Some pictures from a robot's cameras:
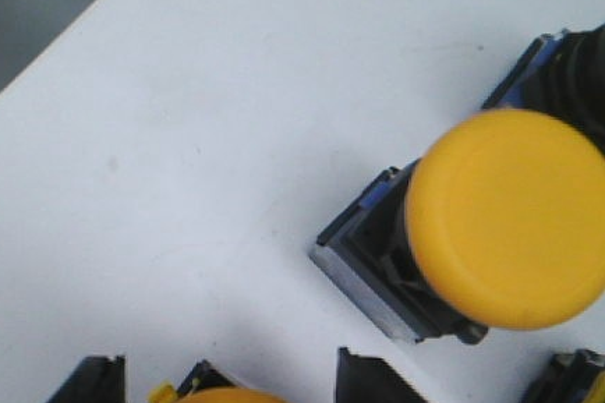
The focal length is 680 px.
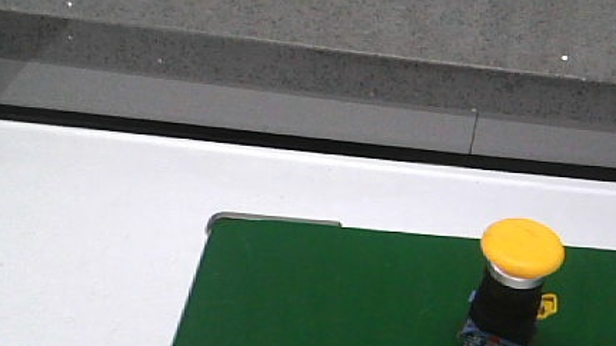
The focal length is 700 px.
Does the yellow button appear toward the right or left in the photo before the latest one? right
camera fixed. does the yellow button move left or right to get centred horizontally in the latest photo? left
